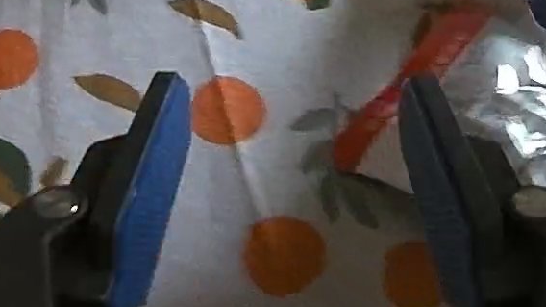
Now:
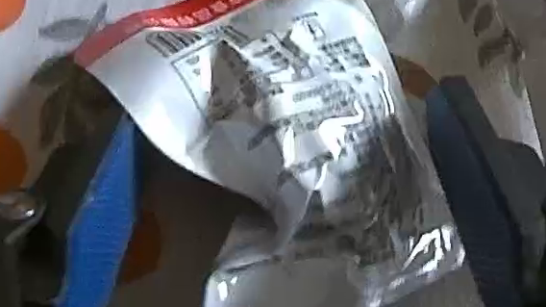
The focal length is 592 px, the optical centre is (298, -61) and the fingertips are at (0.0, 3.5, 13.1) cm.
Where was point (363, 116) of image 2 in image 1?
out of view
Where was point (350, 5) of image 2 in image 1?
[528, 53]
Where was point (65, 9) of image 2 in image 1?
[304, 104]
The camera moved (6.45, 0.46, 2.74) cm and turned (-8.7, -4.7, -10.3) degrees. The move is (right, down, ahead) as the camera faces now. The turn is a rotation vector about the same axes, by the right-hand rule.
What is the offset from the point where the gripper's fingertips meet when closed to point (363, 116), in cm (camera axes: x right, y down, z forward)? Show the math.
Match in image 1: out of view, so can't triangulate
Depth by eye ~ 11.3 cm
Right of the camera = (x - centre x) * depth / focal length = (363 - 298) * 11.3 / 592 = 1.2 cm
Down from the camera = (y - centre y) * depth / focal length = (116 - (-61)) * 11.3 / 592 = 3.4 cm
Offset = (right, down, depth) - fingertips = (1.2, 3.4, 11.3) - (0.0, 3.5, 13.1) = (1.2, -0.1, -1.8) cm
Would closing now pinch that exact spot? yes
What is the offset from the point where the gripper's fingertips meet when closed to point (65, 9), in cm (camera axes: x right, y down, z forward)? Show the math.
Match in image 1: (304, 104)
Lens distortion: large, but it has little effect on this depth
Corrected for the turn = (304, 104) rotated by (8.7, 4.7, 10.3) degrees = (331, 14)
Disparity in x = 331 - 65 = 266 px
Pixels from centre = 331 - 298 = 33 px
Depth = (focal length * move right - pixels from centre * move ahead) / disparity = (592 * 6.45 - 33 * 2.74) / 266 = (3818.4 - 90.42) / 266 = 3727.98 / 266 = 14.0 cm
Right of the camera ~ -5.8 cm
Down from the camera ~ 1.8 cm
Offset = (right, down, depth) - fingertips = (-5.8, 1.8, 14.0) - (0.0, 3.5, 13.1) = (-5.8, -1.7, 0.9) cm
Would closing now pinch that exact spot? no
